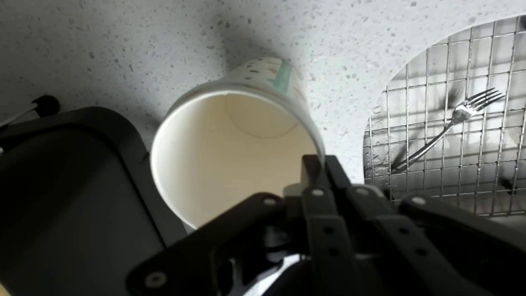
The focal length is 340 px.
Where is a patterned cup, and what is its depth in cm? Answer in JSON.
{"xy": [230, 167], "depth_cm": 22.7}
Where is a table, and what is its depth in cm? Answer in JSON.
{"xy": [142, 27], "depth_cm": 26.4}
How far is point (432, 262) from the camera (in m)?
0.083
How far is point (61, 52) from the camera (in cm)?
28.1
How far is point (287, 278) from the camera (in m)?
0.088
